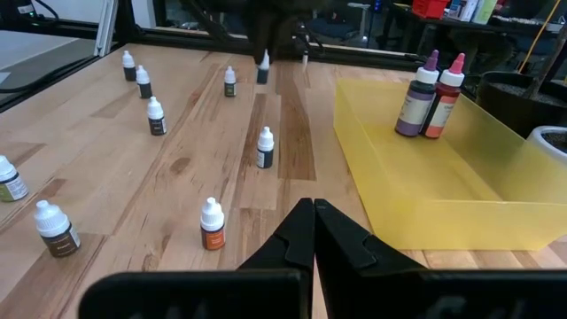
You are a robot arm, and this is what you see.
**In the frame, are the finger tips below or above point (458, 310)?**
Above.

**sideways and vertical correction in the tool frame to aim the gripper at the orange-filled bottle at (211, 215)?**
Left by 67 millimetres; down by 64 millimetres.

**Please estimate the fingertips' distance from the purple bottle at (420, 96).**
359 millimetres.

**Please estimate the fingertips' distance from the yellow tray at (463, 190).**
305 millimetres.

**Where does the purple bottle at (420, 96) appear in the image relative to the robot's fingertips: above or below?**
Above.

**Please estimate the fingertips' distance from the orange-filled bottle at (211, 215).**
135 millimetres.

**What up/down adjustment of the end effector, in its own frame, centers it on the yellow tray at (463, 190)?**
Down by 96 millimetres.

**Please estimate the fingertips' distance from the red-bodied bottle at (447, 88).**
378 millimetres.

